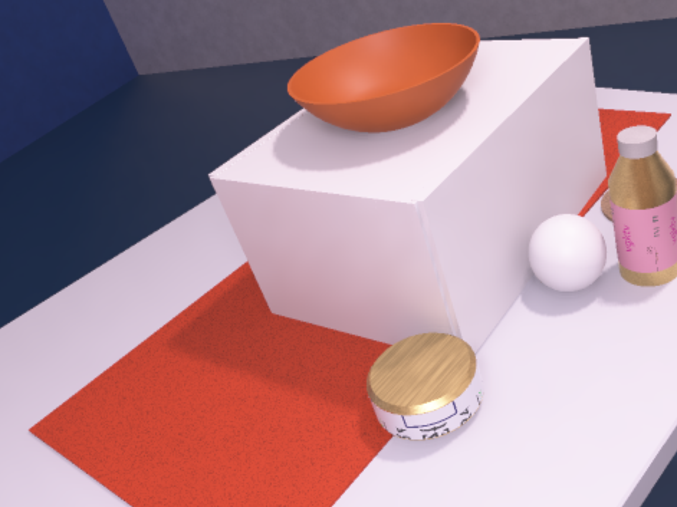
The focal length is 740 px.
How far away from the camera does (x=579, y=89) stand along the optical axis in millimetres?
672

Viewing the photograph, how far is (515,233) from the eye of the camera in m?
0.614

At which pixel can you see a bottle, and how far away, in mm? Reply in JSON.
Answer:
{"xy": [644, 210], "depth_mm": 551}

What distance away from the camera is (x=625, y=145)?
54.0 cm

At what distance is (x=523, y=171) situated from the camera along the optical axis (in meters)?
0.611

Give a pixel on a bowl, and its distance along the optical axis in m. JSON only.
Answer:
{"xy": [387, 73], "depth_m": 0.699}

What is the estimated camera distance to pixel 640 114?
0.837m

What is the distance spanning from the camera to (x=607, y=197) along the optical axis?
713mm

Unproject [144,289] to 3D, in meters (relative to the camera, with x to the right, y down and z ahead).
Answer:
(-0.212, 0.039, 0.857)

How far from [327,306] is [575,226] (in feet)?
0.751

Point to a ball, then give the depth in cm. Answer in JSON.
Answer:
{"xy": [567, 253], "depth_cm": 57.9}

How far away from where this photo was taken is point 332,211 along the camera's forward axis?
57.4 cm

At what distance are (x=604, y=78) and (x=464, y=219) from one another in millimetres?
2459

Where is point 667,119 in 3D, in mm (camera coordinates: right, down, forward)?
(382, -156, 811)

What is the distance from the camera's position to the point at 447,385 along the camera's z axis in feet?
1.711

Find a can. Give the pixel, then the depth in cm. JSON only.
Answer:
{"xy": [426, 387], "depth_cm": 52.8}
